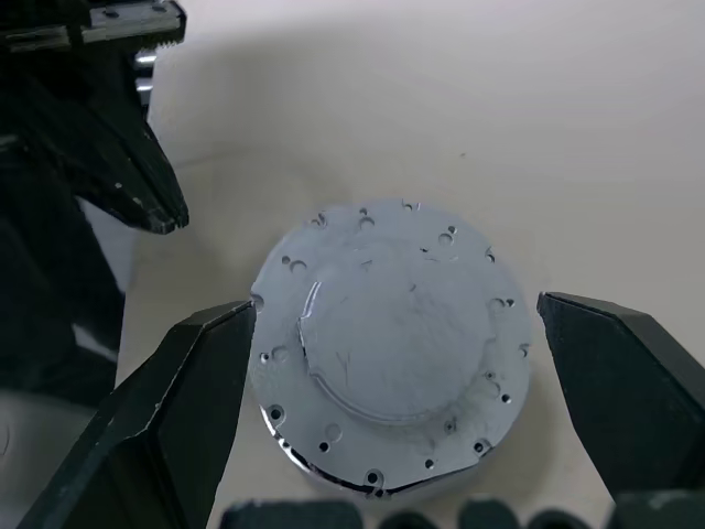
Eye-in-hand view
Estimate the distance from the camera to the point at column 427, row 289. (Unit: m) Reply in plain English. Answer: The depth is 0.136 meters.
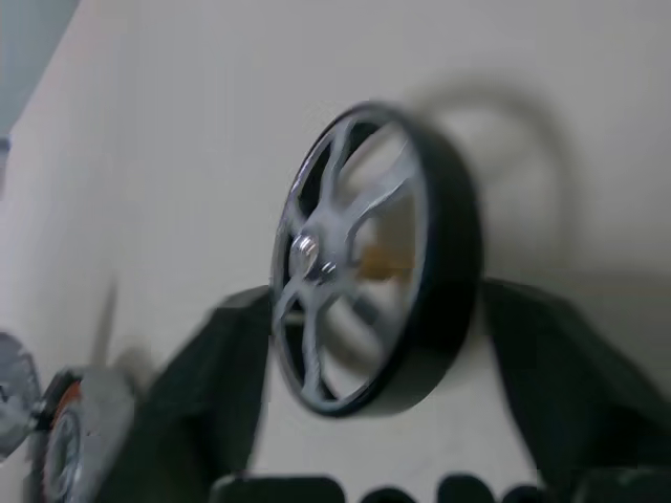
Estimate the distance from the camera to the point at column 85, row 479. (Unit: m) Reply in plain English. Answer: The depth is 0.202 meters.
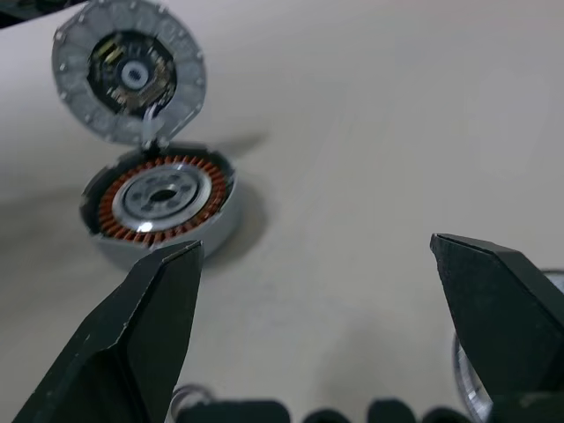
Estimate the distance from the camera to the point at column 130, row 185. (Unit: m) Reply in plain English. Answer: The depth is 0.217 meters.
